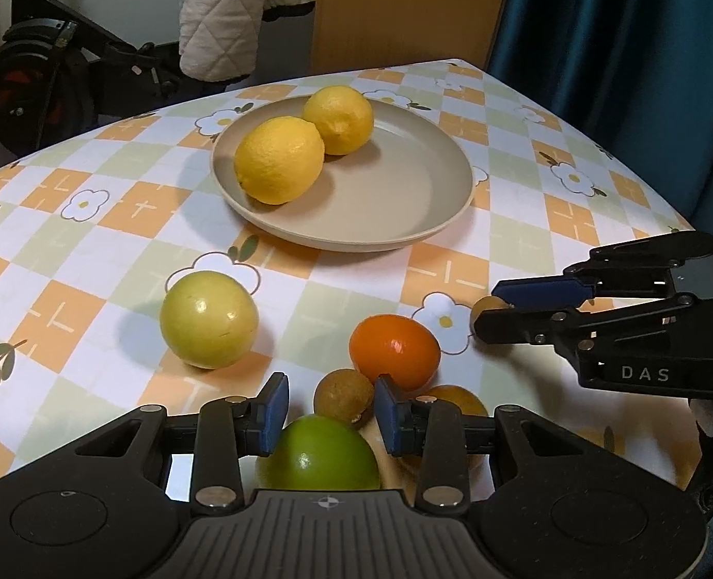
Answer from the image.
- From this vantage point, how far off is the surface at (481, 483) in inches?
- The depth is 6.4 inches.
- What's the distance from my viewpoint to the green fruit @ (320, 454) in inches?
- It's about 4.9 inches away.
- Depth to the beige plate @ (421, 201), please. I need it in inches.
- That's 11.2 inches.
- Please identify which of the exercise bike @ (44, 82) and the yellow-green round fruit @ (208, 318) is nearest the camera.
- Should be the yellow-green round fruit.
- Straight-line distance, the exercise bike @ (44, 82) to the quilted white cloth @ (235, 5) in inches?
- My estimate is 26.1 inches.
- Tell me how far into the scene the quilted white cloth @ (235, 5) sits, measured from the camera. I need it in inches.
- It's roughly 21.7 inches from the lens.
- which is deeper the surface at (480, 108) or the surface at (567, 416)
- That's the surface at (480, 108).
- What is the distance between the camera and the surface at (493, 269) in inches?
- It's roughly 10.1 inches from the lens.
